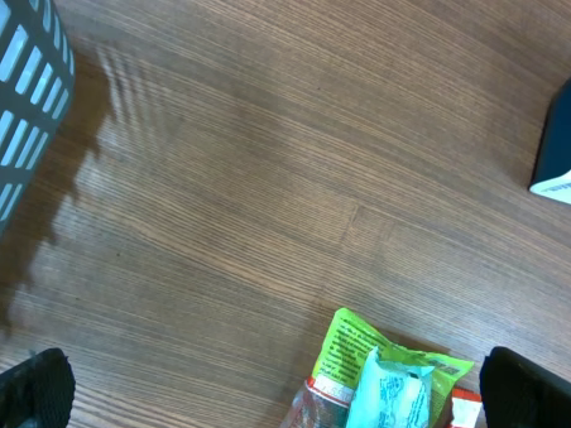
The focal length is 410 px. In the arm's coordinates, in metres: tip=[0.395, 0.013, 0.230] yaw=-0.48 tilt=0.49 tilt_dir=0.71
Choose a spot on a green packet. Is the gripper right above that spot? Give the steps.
Green packet: at (351, 336)
Going straight down, the gripper lands at: (220, 264)
Offset right in the picture ≈ 0.106 m
Offset up in the picture ≈ -0.057 m
Picture right, in the arm's axes = (cos(yaw), sin(yaw)) = (cos(-0.48), sin(-0.48)) = (0.887, -0.462)
Picture up, in the arm's axes = (-sin(yaw), cos(yaw)) = (0.462, 0.887)
Move = offset right × picture right + offset up × picture up = 0.106 × (0.887, -0.462) + (-0.057) × (0.462, 0.887) = (0.068, -0.100) m
Target = tip + move = (0.395, 0.013) + (0.068, -0.100) = (0.463, -0.087) m
Length of the move = √(0.068² + (-0.100)²) = 0.121 m
Lined up (within 0.02 m)? 0.121 ≥ 0.02, so no
